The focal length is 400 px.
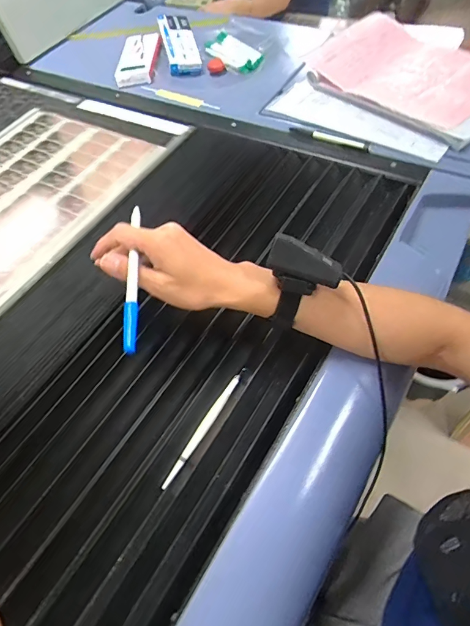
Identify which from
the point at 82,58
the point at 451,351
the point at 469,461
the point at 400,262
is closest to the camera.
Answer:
the point at 451,351

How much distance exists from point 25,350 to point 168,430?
207 mm

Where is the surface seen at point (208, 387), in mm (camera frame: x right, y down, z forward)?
(-30, 85, 453)

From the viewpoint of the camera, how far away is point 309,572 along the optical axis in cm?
37.6

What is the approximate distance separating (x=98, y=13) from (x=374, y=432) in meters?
1.156

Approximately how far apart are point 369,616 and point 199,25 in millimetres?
1077

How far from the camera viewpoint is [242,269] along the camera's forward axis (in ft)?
1.319

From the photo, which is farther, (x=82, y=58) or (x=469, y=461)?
(x=469, y=461)

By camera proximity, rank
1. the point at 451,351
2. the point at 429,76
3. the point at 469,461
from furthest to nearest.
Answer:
the point at 469,461, the point at 429,76, the point at 451,351

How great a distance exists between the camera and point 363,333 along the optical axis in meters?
0.396

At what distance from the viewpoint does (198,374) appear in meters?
0.455

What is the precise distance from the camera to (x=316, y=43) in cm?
87.8

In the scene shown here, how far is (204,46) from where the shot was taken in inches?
33.97

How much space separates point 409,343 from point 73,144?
0.655m

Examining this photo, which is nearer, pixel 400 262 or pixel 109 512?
pixel 109 512

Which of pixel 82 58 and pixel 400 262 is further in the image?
pixel 82 58

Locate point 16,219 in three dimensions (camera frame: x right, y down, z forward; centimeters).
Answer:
(-34.2, -14.7, 62.4)

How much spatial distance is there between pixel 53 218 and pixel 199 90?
16.53 inches

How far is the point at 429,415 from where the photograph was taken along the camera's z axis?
124.5 cm

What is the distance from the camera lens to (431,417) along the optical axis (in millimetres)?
1249

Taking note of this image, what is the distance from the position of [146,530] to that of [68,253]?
381 mm

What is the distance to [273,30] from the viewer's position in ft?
2.868

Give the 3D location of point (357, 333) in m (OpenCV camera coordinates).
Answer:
(0.122, 0.021, 0.399)
